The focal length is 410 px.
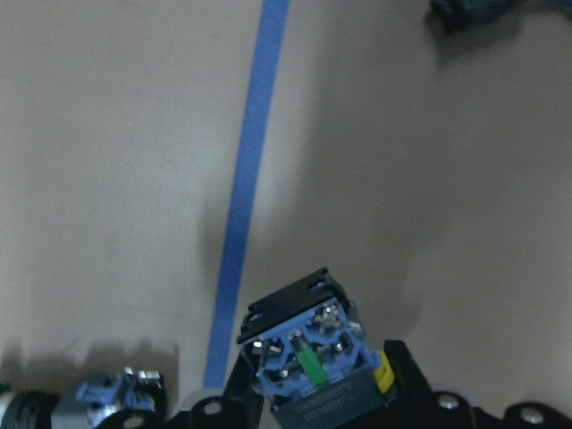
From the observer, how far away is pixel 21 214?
0.208m

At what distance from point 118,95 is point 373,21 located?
126 millimetres

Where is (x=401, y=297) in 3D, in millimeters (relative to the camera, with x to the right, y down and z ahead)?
(62, 45, 229)

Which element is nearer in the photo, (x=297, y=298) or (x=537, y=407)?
(x=537, y=407)

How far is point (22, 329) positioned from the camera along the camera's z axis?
8.73 inches

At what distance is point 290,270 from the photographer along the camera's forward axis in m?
0.222

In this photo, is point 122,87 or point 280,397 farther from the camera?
point 122,87

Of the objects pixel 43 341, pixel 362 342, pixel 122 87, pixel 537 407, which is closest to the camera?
pixel 537 407

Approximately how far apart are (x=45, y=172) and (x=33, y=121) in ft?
0.081

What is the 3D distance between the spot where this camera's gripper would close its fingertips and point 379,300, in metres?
0.079

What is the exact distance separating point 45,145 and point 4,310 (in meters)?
0.092

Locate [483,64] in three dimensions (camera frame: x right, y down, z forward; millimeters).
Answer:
(96, -74, 203)

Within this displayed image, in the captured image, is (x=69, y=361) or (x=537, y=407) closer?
(x=537, y=407)

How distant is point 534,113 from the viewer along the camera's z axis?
0.690ft

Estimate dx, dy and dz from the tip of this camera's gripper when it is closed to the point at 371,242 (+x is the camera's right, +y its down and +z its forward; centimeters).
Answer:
(3.2, -4.3, 6.1)

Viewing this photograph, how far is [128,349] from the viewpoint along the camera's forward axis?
0.228 m

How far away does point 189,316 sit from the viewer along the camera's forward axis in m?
0.226

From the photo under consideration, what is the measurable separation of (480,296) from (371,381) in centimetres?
13.9

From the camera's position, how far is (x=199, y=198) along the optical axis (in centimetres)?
21.1

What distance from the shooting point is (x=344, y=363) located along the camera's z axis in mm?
121

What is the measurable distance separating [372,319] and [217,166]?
0.119 metres

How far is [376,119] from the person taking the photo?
20.7 cm

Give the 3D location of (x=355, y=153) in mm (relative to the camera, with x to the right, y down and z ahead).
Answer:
(34, -32, 210)

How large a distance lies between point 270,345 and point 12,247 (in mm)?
162

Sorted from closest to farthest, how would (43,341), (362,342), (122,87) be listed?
1. (362,342)
2. (122,87)
3. (43,341)

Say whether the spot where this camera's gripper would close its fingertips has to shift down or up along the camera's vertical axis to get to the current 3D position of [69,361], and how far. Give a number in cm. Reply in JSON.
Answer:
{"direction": "down", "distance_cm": 2.3}

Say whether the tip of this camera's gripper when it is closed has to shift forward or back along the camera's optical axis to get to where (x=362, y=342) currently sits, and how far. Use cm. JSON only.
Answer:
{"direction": "back", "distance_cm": 3.5}
